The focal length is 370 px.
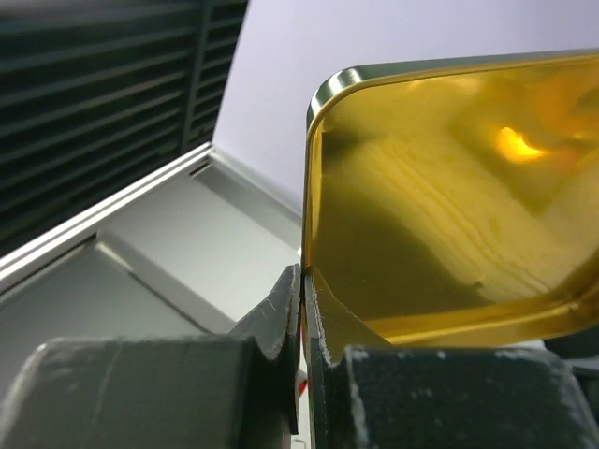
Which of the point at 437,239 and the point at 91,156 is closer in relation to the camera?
the point at 437,239

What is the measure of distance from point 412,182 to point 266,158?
2.382 feet

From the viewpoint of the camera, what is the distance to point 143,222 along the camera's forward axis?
258.1cm

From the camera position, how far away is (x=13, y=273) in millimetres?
558

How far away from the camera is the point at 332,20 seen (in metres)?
0.649

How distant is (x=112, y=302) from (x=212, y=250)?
73.3 centimetres

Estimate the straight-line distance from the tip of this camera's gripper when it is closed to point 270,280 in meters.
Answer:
2.571

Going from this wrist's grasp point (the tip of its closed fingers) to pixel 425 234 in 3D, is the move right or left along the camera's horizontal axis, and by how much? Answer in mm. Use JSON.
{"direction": "right", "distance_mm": 59}

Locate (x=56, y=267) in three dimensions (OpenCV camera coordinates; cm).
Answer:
(-163.9, 24.0, 238.3)

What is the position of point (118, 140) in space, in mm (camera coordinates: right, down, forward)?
(-1167, -554, 2260)

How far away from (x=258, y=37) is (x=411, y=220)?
0.685 meters

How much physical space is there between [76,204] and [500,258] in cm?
257.8

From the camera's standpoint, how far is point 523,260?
0.641ft

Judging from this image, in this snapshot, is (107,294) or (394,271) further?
(107,294)

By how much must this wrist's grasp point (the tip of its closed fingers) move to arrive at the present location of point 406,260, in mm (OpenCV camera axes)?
(51, -3, 34)

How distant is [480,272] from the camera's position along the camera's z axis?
19.6 cm

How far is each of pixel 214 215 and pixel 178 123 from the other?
741 mm

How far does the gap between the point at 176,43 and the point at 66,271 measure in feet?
5.364

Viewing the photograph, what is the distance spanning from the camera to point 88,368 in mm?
32

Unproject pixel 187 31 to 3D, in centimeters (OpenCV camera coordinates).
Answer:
(-73.4, -122.4, 224.2)

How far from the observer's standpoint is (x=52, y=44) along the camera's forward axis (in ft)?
5.010

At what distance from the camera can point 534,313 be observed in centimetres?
21.2

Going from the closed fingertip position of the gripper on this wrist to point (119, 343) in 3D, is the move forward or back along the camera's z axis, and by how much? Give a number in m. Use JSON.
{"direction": "back", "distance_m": 0.116}

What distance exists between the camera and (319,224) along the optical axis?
0.161 m

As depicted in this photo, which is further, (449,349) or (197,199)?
(197,199)

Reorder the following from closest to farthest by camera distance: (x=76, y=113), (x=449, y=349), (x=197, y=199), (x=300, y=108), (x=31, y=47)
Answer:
(x=449, y=349) < (x=300, y=108) < (x=31, y=47) < (x=76, y=113) < (x=197, y=199)

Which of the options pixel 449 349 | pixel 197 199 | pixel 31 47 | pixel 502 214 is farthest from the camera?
pixel 197 199
